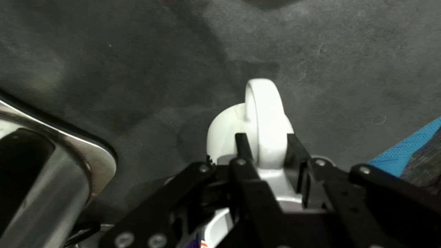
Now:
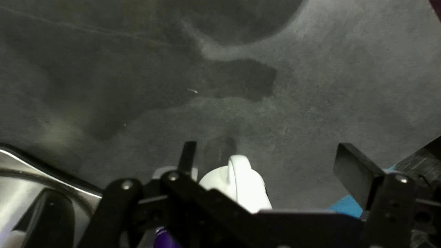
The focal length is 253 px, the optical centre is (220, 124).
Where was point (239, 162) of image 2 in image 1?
[262, 88]
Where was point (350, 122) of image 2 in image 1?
[412, 33]
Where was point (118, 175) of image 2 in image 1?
[111, 116]
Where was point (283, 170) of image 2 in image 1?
[316, 109]
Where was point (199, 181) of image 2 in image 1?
[210, 125]
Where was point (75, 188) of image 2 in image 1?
[59, 131]
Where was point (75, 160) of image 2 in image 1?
[57, 98]
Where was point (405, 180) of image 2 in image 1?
on the gripper
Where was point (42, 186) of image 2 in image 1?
[17, 125]
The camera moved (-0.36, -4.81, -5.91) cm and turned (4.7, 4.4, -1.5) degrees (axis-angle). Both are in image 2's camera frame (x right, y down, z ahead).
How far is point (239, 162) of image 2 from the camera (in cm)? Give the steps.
In image 1: (262, 88)
Lens distortion: small
Corrected for the turn = (262, 88) rotated by (-4.7, -4.4, 1.5) degrees = (243, 110)
Shift in y = 110 - 162 = -52 px
Pixels from centre = 110 - 124 = -14 px
Depth = (focal length * move down - pixels from centre * move ahead) / shift = (253 * (-4.81) - (-14) * (-5.91)) / (-52) = (-1216.93 - 82.74) / (-52) = -1299.67 / (-52) = 25.0 cm
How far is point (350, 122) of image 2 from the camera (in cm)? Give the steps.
In image 1: (412, 33)
Lens distortion: small
Corrected for the turn = (412, 33) rotated by (-4.7, -4.4, 1.5) degrees = (381, 64)
Shift in y = 64 - 122 = -58 px
Pixels from centre = 64 - 124 = -60 px
Depth = (focal length * move down - pixels from centre * move ahead) / shift = (253 * (-4.81) - (-60) * (-5.91)) / (-58) = (-1216.93 - 354.6) / (-58) = -1571.53 / (-58) = 27.1 cm
